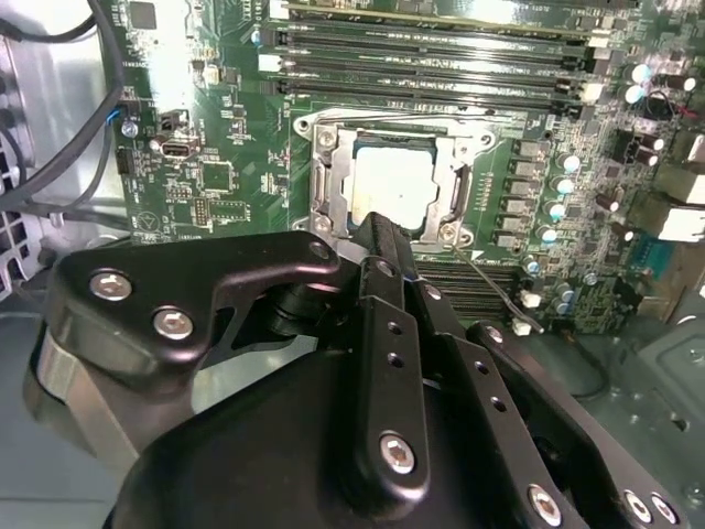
Of the two, the spot at column 404, row 453 and the spot at column 578, row 277, which one is farther back?
spot at column 578, row 277
Of the two, the spot at column 120, row 158 and the spot at column 104, row 260, which one is farther back?
spot at column 120, row 158
Of the two, the spot at column 595, row 467 and the spot at column 86, row 92, which one is farther back?
spot at column 86, row 92
what is distance between the spot at column 86, row 92 and the spot at column 104, row 260
I need it in millimeters. Leave out the unit.
201
How far off is the spot at column 461, row 455 from whoever took this picture, in millimeters? Leave out the unit.
77
